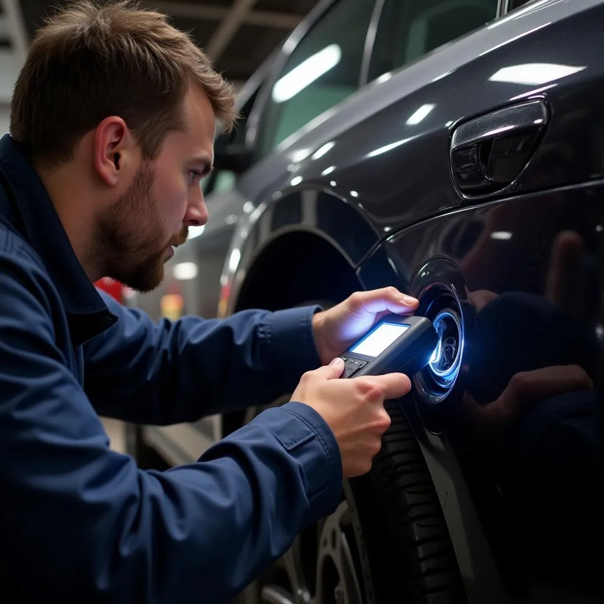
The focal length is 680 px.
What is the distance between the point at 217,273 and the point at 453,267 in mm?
1194

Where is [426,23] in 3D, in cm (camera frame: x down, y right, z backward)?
(-54, 24, -133)

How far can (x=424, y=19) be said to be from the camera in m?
1.35

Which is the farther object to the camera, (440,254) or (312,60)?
(312,60)

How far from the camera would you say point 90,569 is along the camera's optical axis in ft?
2.03

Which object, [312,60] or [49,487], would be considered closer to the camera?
[49,487]

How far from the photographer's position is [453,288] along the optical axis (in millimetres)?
757

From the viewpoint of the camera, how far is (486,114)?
0.72 meters

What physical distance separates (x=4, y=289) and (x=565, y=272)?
21.1 inches

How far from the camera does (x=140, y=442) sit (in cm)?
303

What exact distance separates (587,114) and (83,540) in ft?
1.92

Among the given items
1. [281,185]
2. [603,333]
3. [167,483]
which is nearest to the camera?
[603,333]

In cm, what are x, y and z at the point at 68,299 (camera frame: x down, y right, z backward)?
(0, -30, -88)

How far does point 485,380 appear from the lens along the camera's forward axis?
2.28 feet

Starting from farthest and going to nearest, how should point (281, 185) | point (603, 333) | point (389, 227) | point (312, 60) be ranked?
point (312, 60)
point (281, 185)
point (389, 227)
point (603, 333)

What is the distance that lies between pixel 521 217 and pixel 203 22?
5948 millimetres

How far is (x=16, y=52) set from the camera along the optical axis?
686cm

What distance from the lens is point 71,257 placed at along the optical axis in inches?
34.0

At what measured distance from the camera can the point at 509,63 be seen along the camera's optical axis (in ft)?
2.36

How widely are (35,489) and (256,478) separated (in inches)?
8.6

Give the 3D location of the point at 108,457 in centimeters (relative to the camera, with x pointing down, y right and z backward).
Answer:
(15, -19, -67)

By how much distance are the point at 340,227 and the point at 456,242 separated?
27 centimetres
